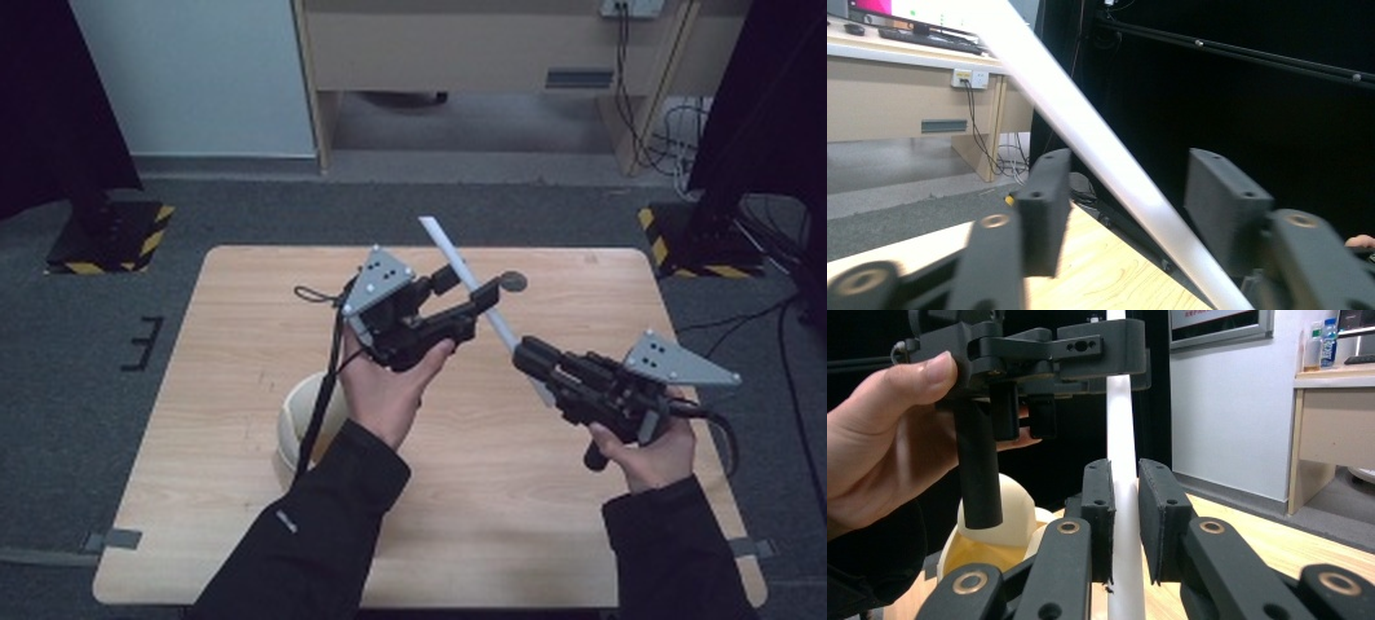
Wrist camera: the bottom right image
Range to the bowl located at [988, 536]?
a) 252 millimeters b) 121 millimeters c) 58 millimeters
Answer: a) 252 millimeters
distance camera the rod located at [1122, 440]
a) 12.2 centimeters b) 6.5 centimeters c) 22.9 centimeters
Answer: a) 12.2 centimeters
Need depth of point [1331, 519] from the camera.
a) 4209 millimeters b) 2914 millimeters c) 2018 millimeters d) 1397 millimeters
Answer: d) 1397 millimeters
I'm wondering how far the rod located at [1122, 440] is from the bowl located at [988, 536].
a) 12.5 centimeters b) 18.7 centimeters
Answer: b) 18.7 centimeters
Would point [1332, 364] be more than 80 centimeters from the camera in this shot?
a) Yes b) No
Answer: a) Yes
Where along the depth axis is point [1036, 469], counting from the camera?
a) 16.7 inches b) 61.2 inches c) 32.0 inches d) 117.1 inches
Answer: b) 61.2 inches
